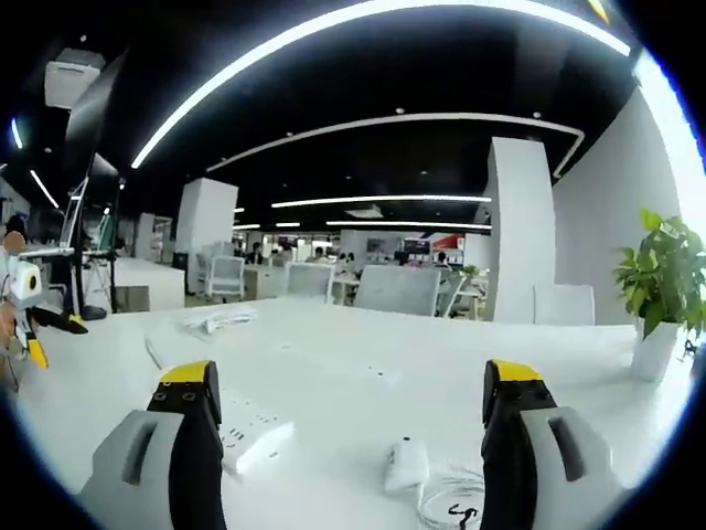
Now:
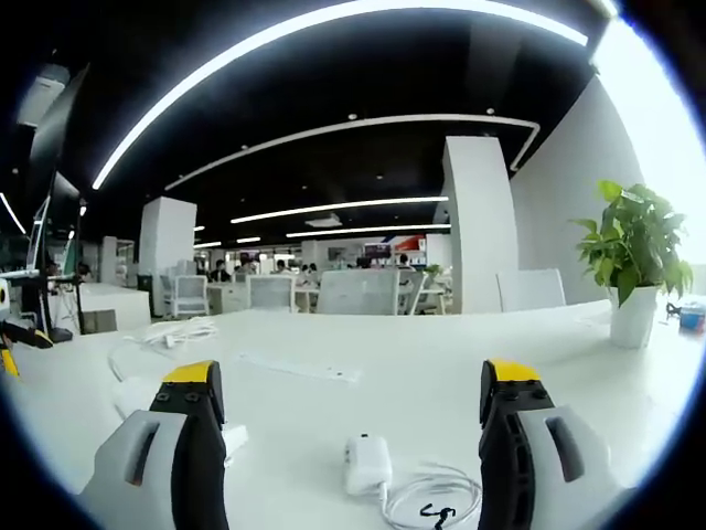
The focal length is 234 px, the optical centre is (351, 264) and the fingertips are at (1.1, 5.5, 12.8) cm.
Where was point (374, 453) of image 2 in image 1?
[415, 456]
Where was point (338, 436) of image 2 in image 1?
[379, 436]
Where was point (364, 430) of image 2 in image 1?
[406, 433]
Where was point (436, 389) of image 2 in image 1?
[468, 398]
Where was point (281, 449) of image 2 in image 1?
[326, 446]
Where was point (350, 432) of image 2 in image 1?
[392, 433]
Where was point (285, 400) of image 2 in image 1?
[328, 396]
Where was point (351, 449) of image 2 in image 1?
[396, 452]
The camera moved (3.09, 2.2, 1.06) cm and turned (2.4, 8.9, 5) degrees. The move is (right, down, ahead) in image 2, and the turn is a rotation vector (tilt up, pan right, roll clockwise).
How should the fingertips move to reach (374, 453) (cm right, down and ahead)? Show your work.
In image 1: (415, 456)
Lens distortion: too large to triangulate
Depth ≈ 13.8 cm
Right of the camera ≈ 1.8 cm
Down from the camera ≈ 14.8 cm
From the fingertips = (right, down, depth) − fingertips = (1.8, 14.8, 13.8) − (1.1, 5.5, 12.8) = (0.7, 9.3, 1.0) cm
Between the fingers? no
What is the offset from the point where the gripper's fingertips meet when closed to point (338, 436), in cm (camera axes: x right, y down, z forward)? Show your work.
In image 1: (379, 436)
Lens distortion: too large to triangulate
Depth ≈ 20.7 cm
Right of the camera ≈ -1.5 cm
Down from the camera ≈ 19.0 cm
From the fingertips = (right, down, depth) − fingertips = (-1.5, 19.0, 20.7) − (1.1, 5.5, 12.8) = (-2.6, 13.5, 7.9) cm
Between the fingers? no
